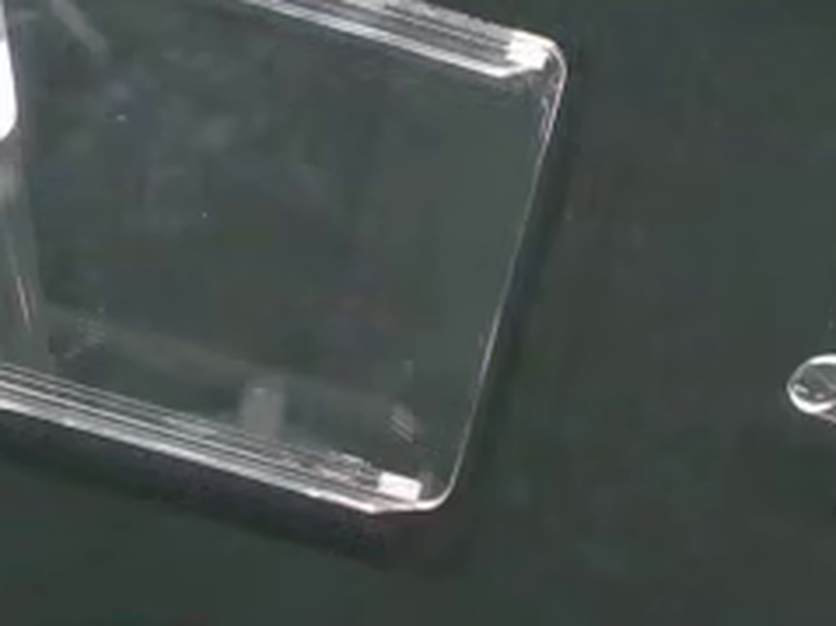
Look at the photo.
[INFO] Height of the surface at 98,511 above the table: 0.0 cm
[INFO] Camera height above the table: 34.8 cm
